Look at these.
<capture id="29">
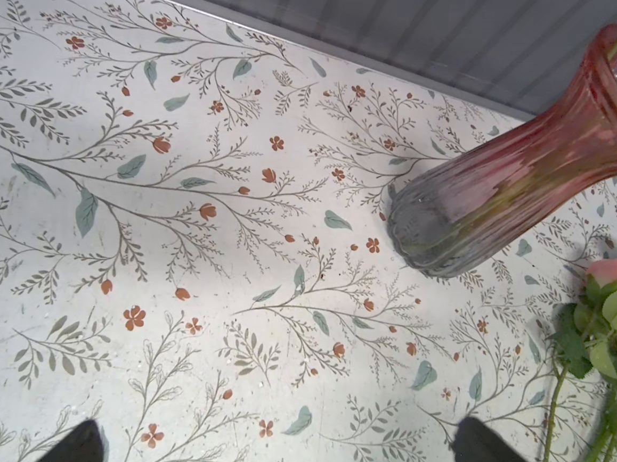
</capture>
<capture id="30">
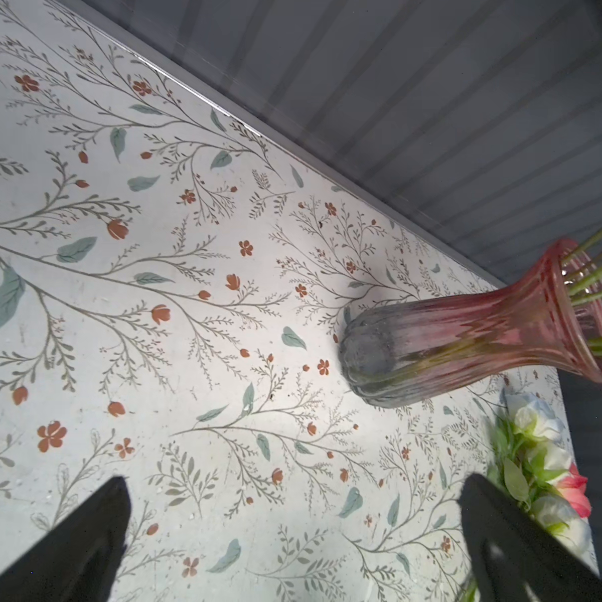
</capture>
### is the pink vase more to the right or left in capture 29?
Right.

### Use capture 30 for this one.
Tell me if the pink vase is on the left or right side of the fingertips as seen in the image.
Right.

